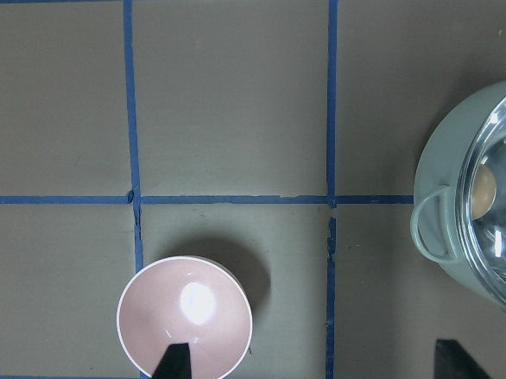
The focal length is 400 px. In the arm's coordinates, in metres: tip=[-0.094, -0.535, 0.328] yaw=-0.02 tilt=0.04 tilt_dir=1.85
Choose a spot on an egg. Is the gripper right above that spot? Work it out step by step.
Egg: at (485, 187)
Going straight down, the gripper lands at: (294, 236)
Gap right in the image ≈ 0.195 m
Gap up in the image ≈ 0.056 m
Image right, in the arm's axes = (cos(yaw), sin(yaw)) = (cos(-0.02), sin(-0.02)) = (1.000, -0.020)
Image up, in the arm's axes = (-sin(yaw), cos(yaw)) = (0.020, 1.000)
Move = gap right × image right + gap up × image up = 0.195 × (1.000, -0.020) + 0.056 × (0.020, 1.000) = (0.196, 0.052) m
Goal = tip + move = (-0.094, -0.535) + (0.196, 0.052) = (0.102, -0.483) m
Distance to move = √(0.196² + 0.052²) = 0.203 m
Lined up (within 0.02 m)? 0.203 ≥ 0.02, so no
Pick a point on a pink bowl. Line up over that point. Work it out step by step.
Pink bowl: at (184, 321)
Going straight down, the gripper lands at: (294, 236)
Gap right in the image ≈ -0.140 m
Gap up in the image ≈ -0.104 m
Image right, in the arm's axes = (cos(yaw), sin(yaw)) = (cos(-0.02), sin(-0.02)) = (1.000, -0.020)
Image up, in the arm's axes = (-sin(yaw), cos(yaw)) = (0.020, 1.000)
Move = gap right × image right + gap up × image up = -0.140 × (1.000, -0.020) + (-0.104) × (0.020, 1.000) = (-0.142, -0.101) m
Goal = tip + move = (-0.094, -0.535) + (-0.142, -0.101) = (-0.236, -0.636) m
Distance to move = √((-0.142)² + (-0.101)²) = 0.174 m
Lined up already (within 0.02 m)? 0.174 ≥ 0.02, so no
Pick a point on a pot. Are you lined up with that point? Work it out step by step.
Pot: at (434, 173)
Going straight down, the gripper lands at: (294, 236)
Gap right in the image ≈ 0.141 m
Gap up in the image ≈ 0.073 m
Image right, in the arm's axes = (cos(yaw), sin(yaw)) = (cos(-0.02), sin(-0.02)) = (1.000, -0.020)
Image up, in the arm's axes = (-sin(yaw), cos(yaw)) = (0.020, 1.000)
Move = gap right × image right + gap up × image up = 0.141 × (1.000, -0.020) + 0.073 × (0.020, 1.000) = (0.142, 0.070) m
Goal = tip + move = (-0.094, -0.535) + (0.142, 0.070) = (0.048, -0.465) m
Distance to move = √(0.142² + 0.070²) = 0.158 m
Lined up (within 0.02 m)? 0.158 ≥ 0.02, so no
